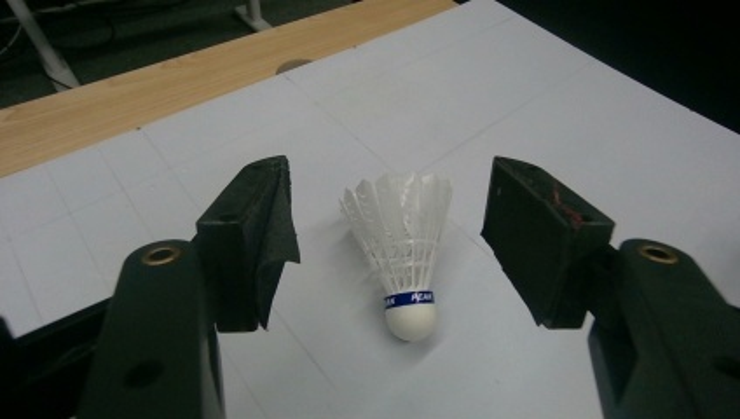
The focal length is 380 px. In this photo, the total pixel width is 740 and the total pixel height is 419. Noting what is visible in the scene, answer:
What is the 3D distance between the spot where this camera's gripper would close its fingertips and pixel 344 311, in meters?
0.113

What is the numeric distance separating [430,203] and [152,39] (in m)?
1.690

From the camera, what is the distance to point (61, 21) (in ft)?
4.819

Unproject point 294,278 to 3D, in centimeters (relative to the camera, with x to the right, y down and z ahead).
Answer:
(-4.3, 3.8, 21.1)

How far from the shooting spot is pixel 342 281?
21.2 cm

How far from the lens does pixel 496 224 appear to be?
0.103 m

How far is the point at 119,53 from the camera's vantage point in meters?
1.397

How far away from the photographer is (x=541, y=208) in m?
0.084

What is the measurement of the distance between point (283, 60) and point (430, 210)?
0.816ft

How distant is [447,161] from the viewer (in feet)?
0.915

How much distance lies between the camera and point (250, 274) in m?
0.080

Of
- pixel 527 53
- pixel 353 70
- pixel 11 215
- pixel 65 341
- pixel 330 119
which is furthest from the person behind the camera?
pixel 527 53

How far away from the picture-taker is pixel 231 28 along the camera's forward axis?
1.574 metres

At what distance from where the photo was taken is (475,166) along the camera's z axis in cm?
27.8

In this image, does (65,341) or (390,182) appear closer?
(65,341)

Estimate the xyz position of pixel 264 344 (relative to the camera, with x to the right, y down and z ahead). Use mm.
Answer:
(-53, 67, 188)

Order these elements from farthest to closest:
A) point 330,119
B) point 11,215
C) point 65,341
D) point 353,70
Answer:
1. point 353,70
2. point 330,119
3. point 11,215
4. point 65,341

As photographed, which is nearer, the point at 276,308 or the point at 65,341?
the point at 65,341

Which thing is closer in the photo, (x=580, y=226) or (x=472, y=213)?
(x=580, y=226)

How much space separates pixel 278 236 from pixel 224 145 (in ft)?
0.641

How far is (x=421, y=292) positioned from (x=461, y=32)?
311 millimetres

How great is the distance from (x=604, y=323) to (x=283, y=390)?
148 mm

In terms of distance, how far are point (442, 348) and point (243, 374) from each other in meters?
0.099

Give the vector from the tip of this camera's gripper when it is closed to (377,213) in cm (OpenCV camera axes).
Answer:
(-0.1, 0.7, 8.0)

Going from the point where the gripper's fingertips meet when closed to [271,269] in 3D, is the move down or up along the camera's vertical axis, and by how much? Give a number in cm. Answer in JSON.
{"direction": "down", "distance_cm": 1.9}

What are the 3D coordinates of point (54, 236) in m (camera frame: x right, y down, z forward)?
(-0.178, 0.015, 0.212)

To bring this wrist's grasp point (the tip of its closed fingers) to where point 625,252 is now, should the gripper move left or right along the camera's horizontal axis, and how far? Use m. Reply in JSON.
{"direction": "right", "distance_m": 0.045}
